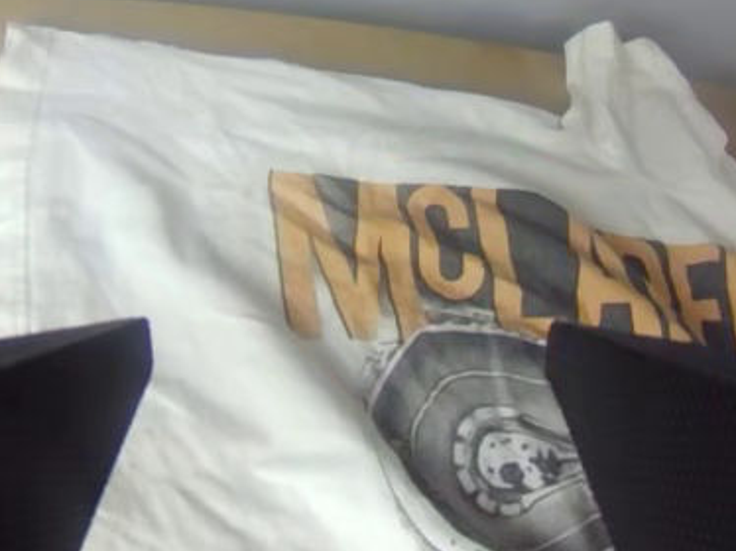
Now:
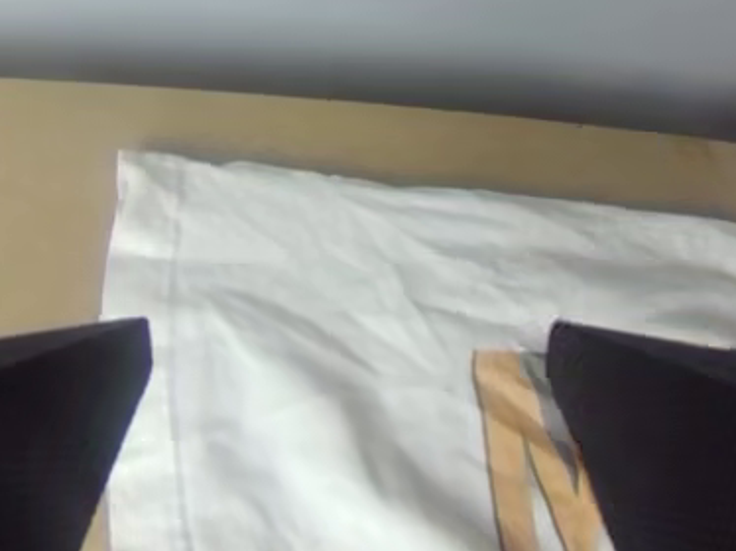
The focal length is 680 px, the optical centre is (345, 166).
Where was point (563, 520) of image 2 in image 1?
[343, 301]
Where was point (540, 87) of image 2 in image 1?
[373, 12]
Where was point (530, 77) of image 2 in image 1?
[364, 3]
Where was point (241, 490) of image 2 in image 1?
[73, 251]
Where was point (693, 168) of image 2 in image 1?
[495, 64]
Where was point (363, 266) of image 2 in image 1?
[186, 105]
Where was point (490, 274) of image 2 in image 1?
[291, 117]
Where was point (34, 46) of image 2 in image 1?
out of view
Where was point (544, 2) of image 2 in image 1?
out of view
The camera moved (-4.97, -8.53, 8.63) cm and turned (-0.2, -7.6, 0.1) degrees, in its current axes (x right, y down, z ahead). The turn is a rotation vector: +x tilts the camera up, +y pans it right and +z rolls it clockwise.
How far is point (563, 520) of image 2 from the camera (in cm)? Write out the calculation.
In image 1: (343, 301)
Lens distortion: too large to triangulate
Estimated depth ≈ 25.5 cm
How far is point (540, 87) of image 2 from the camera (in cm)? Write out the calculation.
In image 1: (373, 12)
Lens distortion: small
Corrected for the turn = (373, 12) rotated by (0.2, 7.6, -0.1) degrees = (464, 7)
Parallax in y = 7 - 87 = -80 px
Pixels from centre = 7 - 166 = -159 px
Depth = (focal length · move down - pixels from centre · move ahead) / parallax = (680 · (-8.53) - (-159) · 8.63) / (-80) = (-5800.4 - (-1372.17)) / (-80) = -4428.23 / (-80) = 55.4 cm
